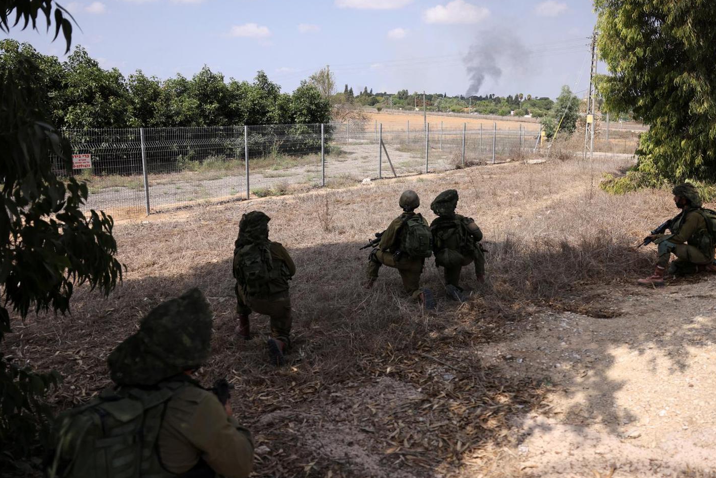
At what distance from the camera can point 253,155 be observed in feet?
60.4

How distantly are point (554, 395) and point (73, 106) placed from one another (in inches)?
660

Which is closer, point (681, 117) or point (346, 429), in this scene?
point (346, 429)

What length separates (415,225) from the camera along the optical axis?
5.72m

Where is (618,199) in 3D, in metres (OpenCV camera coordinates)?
(5.20, -0.78, 11.64)

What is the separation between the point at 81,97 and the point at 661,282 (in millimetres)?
16164

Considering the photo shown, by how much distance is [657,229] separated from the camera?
6706mm

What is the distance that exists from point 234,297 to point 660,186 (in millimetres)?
10783

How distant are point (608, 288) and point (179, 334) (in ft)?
18.3

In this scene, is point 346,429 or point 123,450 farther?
point 346,429

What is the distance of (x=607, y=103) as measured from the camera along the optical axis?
537 inches

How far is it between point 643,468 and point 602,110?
1291cm

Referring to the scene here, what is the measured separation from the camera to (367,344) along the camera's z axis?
16.3ft

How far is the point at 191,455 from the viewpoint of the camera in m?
2.08

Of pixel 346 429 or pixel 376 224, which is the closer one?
pixel 346 429

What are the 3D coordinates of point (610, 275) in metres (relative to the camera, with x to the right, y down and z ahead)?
(2.98, 0.43, 6.88)

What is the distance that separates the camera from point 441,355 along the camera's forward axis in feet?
16.0

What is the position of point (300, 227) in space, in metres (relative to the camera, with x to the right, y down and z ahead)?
(-0.99, -0.20, 10.17)

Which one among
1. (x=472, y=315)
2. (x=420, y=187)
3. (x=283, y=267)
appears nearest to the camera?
(x=283, y=267)

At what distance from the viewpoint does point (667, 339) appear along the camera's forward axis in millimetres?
4770

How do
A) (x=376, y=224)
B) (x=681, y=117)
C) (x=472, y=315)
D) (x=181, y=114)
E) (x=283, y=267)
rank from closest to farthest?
(x=283, y=267)
(x=472, y=315)
(x=376, y=224)
(x=681, y=117)
(x=181, y=114)

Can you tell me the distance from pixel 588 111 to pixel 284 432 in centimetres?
2429

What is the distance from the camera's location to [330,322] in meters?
5.59
